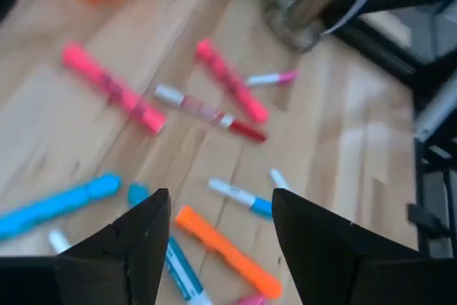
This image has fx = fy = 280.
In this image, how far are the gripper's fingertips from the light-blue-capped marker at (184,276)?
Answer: About 5.5 in
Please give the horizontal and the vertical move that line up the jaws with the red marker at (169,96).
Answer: Left 1.7 in, up 0.6 in
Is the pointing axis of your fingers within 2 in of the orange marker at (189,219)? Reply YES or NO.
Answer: NO
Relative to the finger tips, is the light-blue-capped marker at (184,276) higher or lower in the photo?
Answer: Lower
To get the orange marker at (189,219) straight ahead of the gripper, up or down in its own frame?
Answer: Down
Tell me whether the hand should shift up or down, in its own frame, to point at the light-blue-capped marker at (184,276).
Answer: Down
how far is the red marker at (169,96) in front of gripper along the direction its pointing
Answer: About 7.8 in
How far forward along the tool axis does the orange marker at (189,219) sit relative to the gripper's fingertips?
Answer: About 4.4 in
